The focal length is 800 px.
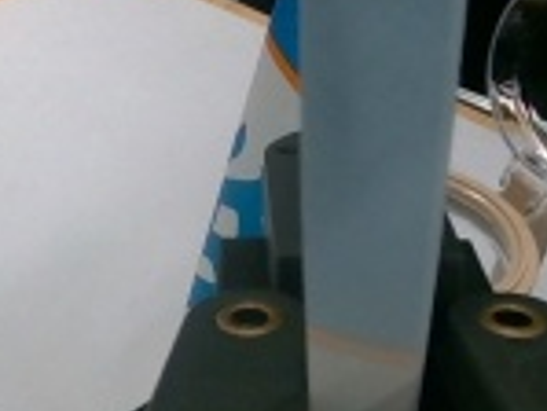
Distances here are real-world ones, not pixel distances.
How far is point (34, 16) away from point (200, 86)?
132 mm

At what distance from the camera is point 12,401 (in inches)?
12.38

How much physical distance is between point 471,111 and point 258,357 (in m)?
0.467

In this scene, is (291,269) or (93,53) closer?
(291,269)

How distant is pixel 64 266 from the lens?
371mm

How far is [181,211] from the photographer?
0.410 meters

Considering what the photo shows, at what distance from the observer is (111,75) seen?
492 mm

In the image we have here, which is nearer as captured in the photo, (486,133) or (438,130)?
(438,130)

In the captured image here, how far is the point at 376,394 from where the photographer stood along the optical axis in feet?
0.235

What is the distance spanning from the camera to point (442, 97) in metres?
0.061

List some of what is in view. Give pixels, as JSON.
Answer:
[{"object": "pouch", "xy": [379, 144]}]

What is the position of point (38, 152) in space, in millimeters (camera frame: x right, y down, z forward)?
(-126, -28, 430)

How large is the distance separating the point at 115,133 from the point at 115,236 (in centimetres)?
8.2

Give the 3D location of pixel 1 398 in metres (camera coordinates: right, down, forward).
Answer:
(-0.108, 0.077, 0.316)

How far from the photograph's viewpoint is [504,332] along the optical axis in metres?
0.075

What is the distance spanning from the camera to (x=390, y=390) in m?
0.071
